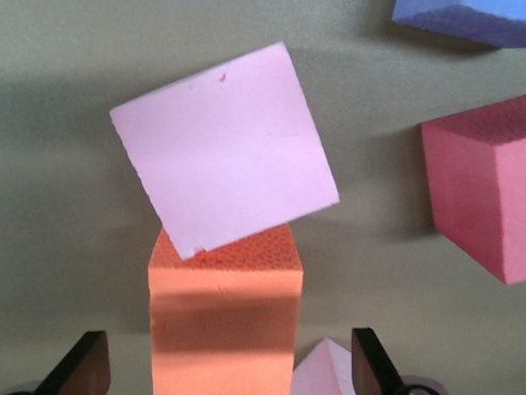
1. Could you tell me the width of the pale pink block located at <223, 145> (centimetres)? Roughly is fine. Format: JSON
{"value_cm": 6}
2. Find the depth of the pale pink block located at <223, 145>. Report lengths in centimetres. Roughly is fine. Format: JSON
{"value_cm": 14}
